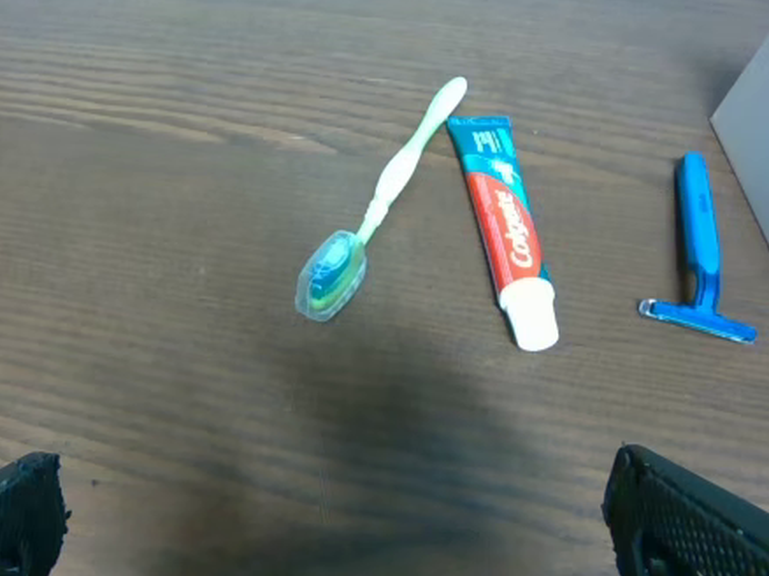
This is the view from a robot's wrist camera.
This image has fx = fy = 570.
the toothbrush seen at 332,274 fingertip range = 5.6 in
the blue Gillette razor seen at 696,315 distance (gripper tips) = 8.2 in
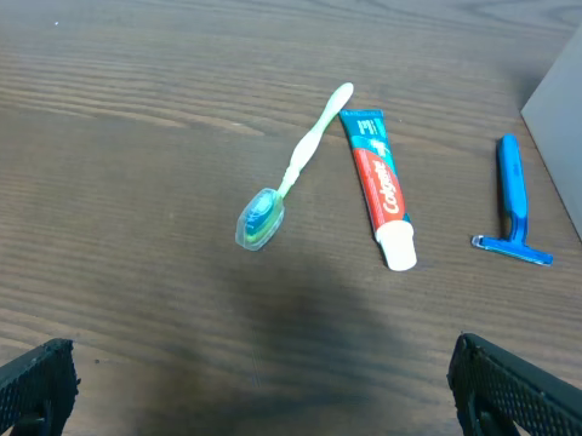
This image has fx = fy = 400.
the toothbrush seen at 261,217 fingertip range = 5.7 in
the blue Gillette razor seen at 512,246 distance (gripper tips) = 8.3 in
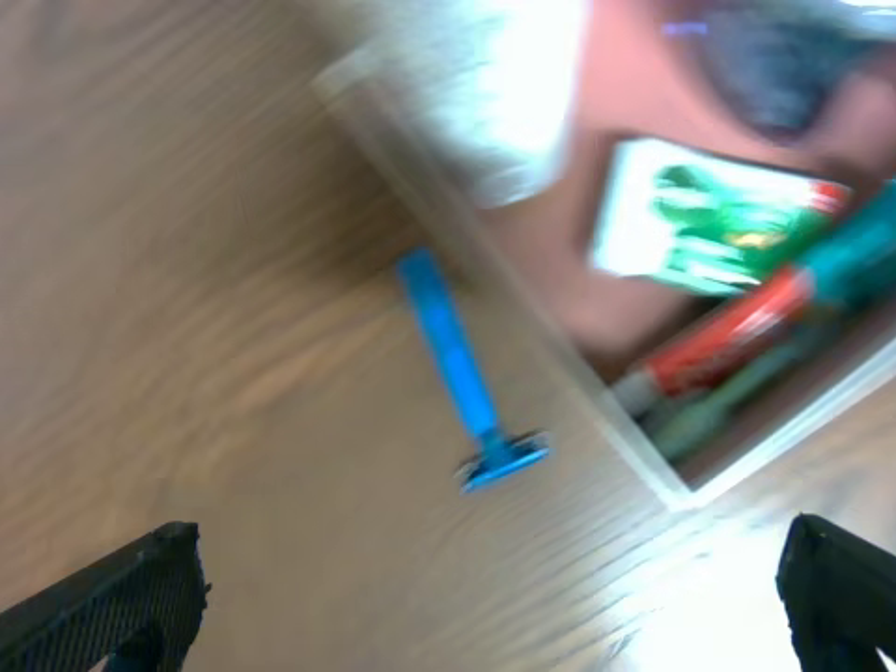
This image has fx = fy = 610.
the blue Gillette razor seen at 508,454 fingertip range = 7.5 in
